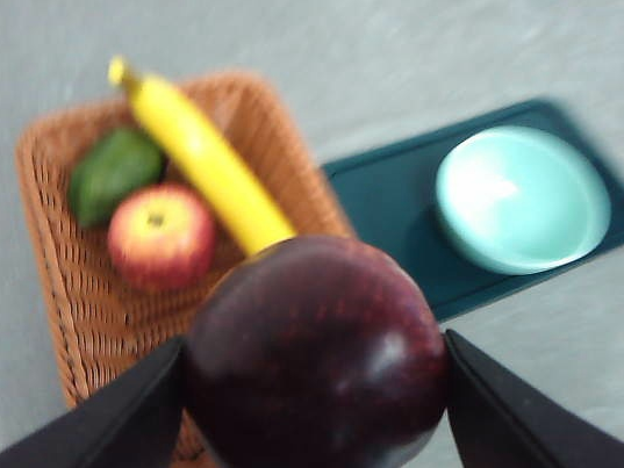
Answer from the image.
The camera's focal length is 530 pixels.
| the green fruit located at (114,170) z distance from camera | 36.9 cm |
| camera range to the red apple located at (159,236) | 33.5 cm |
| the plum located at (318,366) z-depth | 9.6 cm |
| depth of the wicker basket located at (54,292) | 33.2 cm |
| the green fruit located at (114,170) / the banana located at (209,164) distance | 6.5 cm |
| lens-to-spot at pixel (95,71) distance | 49.2 cm |
